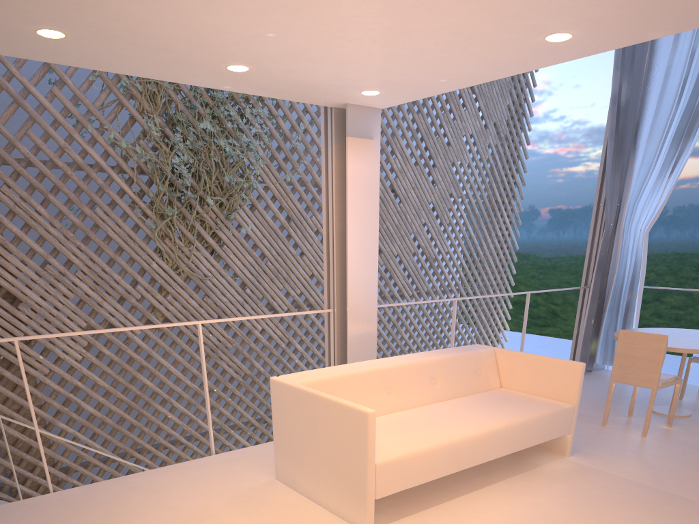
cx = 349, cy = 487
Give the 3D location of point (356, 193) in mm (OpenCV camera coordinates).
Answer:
(26, -1066, 2032)

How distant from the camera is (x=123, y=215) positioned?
3026 mm

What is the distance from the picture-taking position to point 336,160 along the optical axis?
2030 millimetres

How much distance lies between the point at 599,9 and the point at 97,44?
43.9 inches

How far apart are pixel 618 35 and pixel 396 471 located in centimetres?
112

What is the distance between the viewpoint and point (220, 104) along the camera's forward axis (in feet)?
10.6

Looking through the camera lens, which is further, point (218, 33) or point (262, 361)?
point (262, 361)

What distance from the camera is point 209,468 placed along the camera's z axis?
200cm

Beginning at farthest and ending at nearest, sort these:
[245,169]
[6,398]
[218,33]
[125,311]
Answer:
[245,169] > [125,311] > [6,398] > [218,33]

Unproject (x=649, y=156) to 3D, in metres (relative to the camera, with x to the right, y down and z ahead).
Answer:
(1.53, -1.69, 2.87)

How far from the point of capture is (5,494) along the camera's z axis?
9.74ft

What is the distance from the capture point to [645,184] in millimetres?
2939

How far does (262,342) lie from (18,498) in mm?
1768

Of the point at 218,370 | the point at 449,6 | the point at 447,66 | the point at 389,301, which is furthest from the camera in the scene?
the point at 218,370

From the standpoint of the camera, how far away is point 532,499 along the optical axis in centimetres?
176

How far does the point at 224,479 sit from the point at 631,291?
255 centimetres

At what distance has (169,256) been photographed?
320 centimetres

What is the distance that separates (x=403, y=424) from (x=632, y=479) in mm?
817

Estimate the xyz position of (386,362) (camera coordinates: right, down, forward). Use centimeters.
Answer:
(13, -43, 195)

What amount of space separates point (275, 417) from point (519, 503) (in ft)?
2.67

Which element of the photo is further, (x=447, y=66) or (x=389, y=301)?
(x=389, y=301)

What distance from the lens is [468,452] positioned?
1709 millimetres
